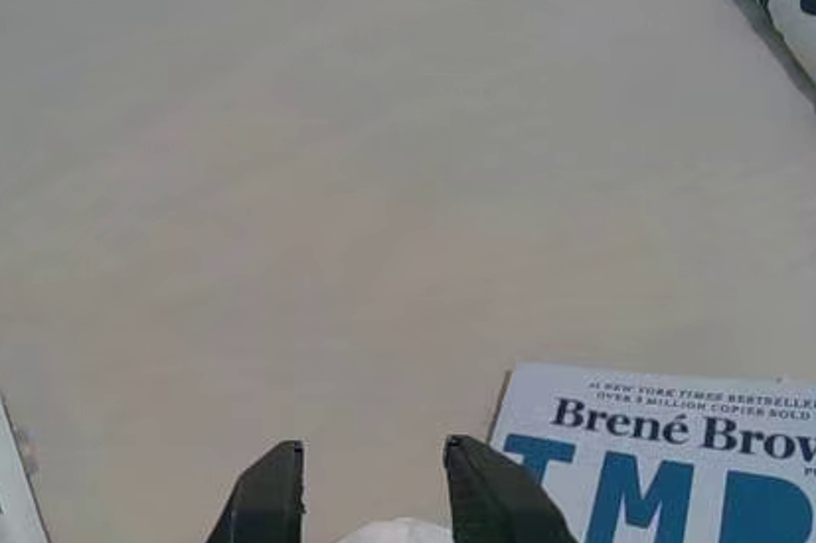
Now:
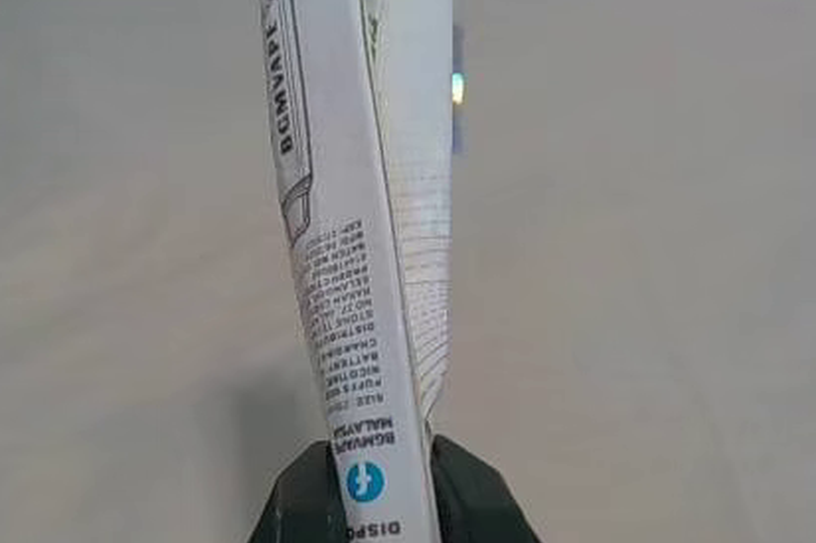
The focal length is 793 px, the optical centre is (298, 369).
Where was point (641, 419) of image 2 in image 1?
[229, 401]
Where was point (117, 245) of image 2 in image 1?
out of view
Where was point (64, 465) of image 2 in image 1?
out of view
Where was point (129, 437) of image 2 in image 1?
out of view
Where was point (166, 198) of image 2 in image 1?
out of view
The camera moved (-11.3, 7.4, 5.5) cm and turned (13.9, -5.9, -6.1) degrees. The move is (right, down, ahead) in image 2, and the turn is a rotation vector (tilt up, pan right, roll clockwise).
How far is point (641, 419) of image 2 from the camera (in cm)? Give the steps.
Match in image 1: (229, 401)
Lens distortion: small
Without the rotation = (229, 401) rotated by (-13.9, 5.9, 6.1) degrees = (296, 595)
Shift in x = 296 - 641 = -345 px
Pixels from centre = 296 - 298 = -2 px
Depth = (focal length * move right - pixels from centre * move ahead) / shift = (793 * (-11.3) - (-2) * 5.5) / (-345) = (-8960.9 - (-11)) / (-345) = -8949.9 / (-345) = 25.9 cm
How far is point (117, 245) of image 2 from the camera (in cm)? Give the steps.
Match in image 1: out of view, so can't triangulate
Depth ~ 38.0 cm
